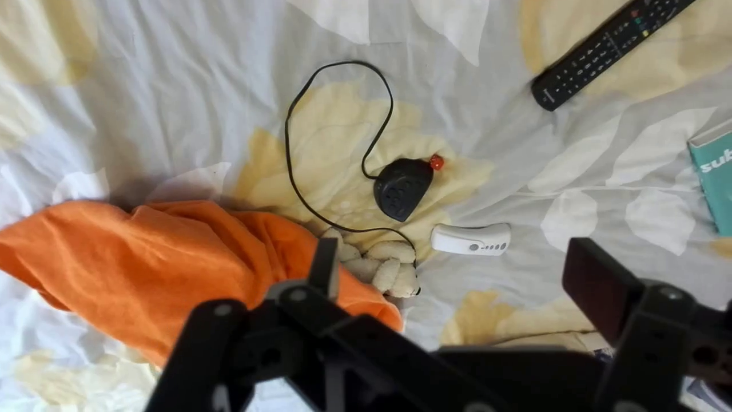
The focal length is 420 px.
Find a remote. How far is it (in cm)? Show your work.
Pixel: (641, 18)
Edge pixels: (598, 28), (621, 57)
Apparent size = √((621 - 598)² + (57 - 28)²) = 37 px
Actual size ≈ 4.6 cm
Depth = focal length × actual size / apparent size = 420 × 4.6 / 37 = 52.2 cm
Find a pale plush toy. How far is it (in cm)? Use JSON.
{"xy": [382, 268], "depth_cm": 67.5}
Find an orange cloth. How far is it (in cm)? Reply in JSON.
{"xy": [123, 268], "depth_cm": 58.7}
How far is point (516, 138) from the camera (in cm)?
59.3
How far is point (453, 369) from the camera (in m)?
0.077
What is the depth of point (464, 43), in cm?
51.0
